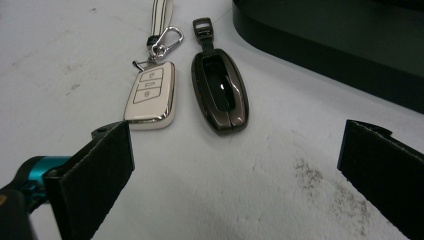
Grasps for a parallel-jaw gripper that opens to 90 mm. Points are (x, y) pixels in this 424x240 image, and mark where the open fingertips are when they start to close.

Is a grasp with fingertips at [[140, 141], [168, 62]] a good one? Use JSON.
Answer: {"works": true}

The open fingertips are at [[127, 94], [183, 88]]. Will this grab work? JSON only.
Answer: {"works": true}

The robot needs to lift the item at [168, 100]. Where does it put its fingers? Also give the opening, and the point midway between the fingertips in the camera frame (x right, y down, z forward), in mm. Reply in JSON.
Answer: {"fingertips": [[122, 102], [186, 91]], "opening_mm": 57, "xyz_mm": [-51, -20, 191]}

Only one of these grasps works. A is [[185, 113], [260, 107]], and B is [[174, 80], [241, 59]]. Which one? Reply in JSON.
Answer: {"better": "A", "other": "blocked"}

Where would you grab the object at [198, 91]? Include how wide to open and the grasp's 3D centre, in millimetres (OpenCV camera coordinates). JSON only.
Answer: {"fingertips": [[186, 119], [263, 95]], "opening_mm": 66, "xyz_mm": [11, -10, 177]}

